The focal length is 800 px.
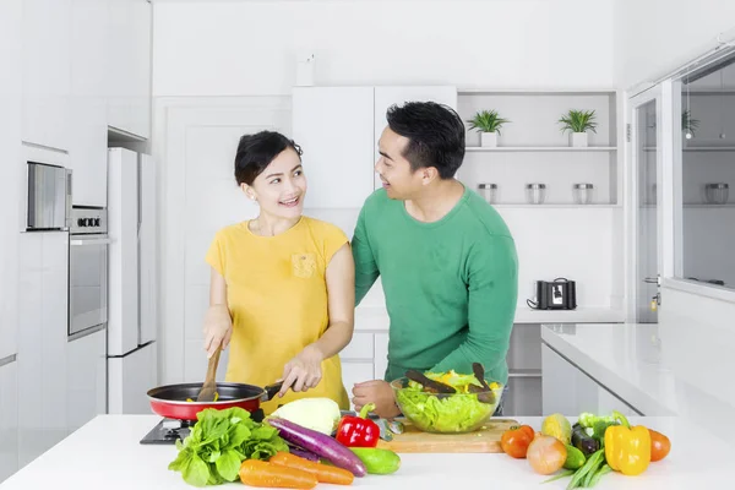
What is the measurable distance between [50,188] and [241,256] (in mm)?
1603

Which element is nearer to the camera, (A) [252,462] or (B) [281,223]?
(A) [252,462]

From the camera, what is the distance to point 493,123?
4.92 m

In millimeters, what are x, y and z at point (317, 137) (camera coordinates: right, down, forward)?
(-291, -629, 4711)

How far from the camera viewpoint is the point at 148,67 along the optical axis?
16.4 ft

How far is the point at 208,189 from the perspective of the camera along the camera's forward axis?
5.12 metres

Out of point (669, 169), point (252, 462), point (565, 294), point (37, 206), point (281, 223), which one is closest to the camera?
point (252, 462)

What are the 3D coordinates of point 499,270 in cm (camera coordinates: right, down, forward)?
(36, 7, 220)

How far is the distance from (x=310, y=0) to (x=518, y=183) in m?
1.74

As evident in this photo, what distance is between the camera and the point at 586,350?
326cm

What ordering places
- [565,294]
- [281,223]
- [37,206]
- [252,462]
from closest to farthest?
1. [252,462]
2. [281,223]
3. [37,206]
4. [565,294]

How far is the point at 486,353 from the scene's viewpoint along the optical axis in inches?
86.9

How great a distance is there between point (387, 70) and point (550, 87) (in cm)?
102

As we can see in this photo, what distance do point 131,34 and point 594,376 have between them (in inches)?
127

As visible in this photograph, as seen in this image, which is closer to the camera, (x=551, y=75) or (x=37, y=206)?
(x=37, y=206)

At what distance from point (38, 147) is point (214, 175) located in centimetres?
177

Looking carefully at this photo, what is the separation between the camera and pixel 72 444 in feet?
5.84

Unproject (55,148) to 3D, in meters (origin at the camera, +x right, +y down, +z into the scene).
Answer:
(-1.40, -0.43, 3.60)

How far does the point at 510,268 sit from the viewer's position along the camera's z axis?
2.22 meters

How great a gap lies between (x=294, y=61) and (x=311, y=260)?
2.97 m

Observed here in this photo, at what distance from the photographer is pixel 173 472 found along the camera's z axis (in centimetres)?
157

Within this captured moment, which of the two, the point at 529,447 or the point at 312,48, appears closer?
the point at 529,447

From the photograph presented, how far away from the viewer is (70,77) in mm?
3746
